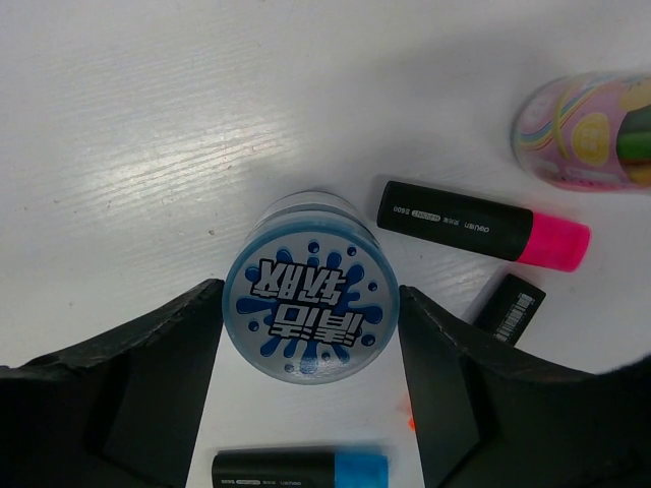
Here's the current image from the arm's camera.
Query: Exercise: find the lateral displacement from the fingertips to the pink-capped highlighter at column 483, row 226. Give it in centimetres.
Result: From here, 8.3 cm to the right.
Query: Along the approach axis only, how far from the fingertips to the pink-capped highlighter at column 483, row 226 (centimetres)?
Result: I'd say 5.1 cm.
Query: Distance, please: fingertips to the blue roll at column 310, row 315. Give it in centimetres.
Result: It's 1.2 cm.
